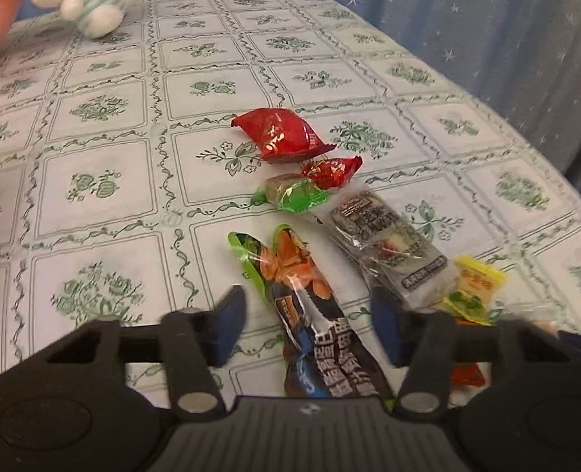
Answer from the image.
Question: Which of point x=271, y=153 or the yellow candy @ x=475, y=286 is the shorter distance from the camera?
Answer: The yellow candy @ x=475, y=286.

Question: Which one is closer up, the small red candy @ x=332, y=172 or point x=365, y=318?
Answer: Point x=365, y=318.

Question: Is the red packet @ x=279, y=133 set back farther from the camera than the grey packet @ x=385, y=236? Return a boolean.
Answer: True

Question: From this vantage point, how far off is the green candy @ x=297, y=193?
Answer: 210 mm.

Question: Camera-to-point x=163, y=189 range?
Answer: 230 mm.

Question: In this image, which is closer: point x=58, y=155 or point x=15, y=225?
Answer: Point x=15, y=225.

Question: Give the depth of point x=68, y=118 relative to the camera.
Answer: 266 mm.

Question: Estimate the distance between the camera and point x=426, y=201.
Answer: 246 mm.

